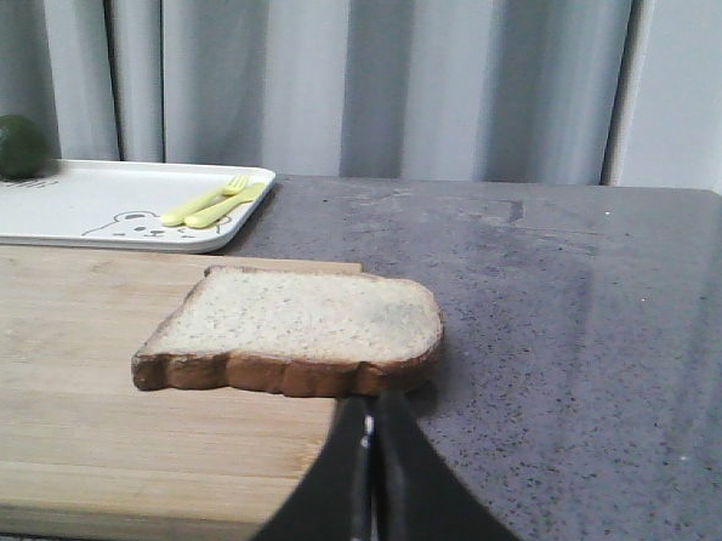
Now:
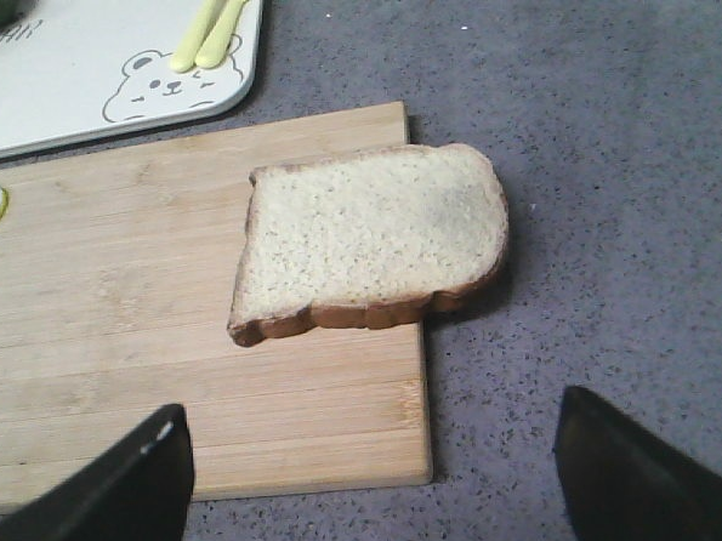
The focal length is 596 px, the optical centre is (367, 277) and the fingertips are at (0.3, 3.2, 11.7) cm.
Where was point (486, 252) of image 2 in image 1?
[418, 345]
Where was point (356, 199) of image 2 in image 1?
[302, 296]
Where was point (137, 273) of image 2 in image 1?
[55, 325]
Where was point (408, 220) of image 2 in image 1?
[348, 314]
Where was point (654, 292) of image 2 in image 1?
[577, 429]
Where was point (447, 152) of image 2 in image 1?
[395, 283]
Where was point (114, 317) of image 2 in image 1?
[10, 350]
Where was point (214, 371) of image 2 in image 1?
[96, 404]
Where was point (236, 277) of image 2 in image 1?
[160, 324]
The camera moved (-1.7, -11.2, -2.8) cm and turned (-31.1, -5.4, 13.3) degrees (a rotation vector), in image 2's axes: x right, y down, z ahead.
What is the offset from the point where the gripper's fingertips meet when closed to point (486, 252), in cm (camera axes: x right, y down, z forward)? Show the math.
Match in image 1: (418, 345)
Lens distortion: small
Corrected for the turn = (418, 345) rotated by (31.1, 5.4, -13.3) degrees = (459, -18)
Parallax in y = -18 - 252 = -270 px
Pixels from centre = -18 - 277 = -295 px
Depth = (focal length · move down - pixels from centre · move ahead) / parallax = (596 · (-11.2) - (-295) · (-2.8)) / (-270) = (-6675.2 - 826) / (-270) = -7501.2 / (-270) = 27.8 cm
Right of the camera = (x - centre x) · depth / focal length = (486 - 367) · 27.8 / 596 = 5.6 cm
Down from the camera = (y - centre y) · depth / focal length = (252 - 277) · 27.8 / 596 = -1.2 cm
From the fingertips = (right, down, depth) - fingertips = (5.6, -1.2, 27.8) - (0.3, 3.2, 11.7) = (5.3, -4.4, 16.1) cm
Between the fingers? no
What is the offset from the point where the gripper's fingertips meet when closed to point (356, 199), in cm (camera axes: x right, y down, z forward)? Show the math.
Match in image 1: (302, 296)
Lens distortion: small
Corrected for the turn = (302, 296) rotated by (31.1, 5.4, -13.3) degrees = (320, -42)
Parallax in y = -42 - 199 = -241 px
Pixels from centre = -42 - 277 = -319 px
Depth = (focal length · move down - pixels from centre · move ahead) / parallax = (596 · (-11.2) - (-319) · (-2.8)) / (-241) = (-6675.2 - 893.2) / (-241) = -7568.4 / (-241) = 31.4 cm
Right of the camera = (x - centre x) · depth / focal length = (356 - 367) · 31.4 / 596 = -0.6 cm
Down from the camera = (y - centre y) · depth / focal length = (199 - 277) · 31.4 / 596 = -4.1 cm
From the fingertips = (right, down, depth) - fingertips = (-0.6, -4.1, 31.4) - (0.3, 3.2, 11.7) = (-0.9, -7.3, 19.7) cm
Between the fingers? no
